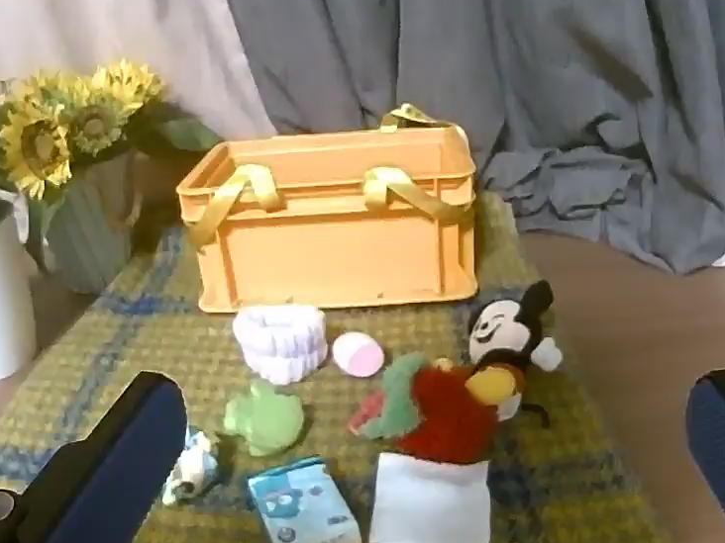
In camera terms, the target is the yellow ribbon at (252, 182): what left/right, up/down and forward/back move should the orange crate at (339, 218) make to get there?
0.08 m to the left, 0.03 m up, 0.03 m back
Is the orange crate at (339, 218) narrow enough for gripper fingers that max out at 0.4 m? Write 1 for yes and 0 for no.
1
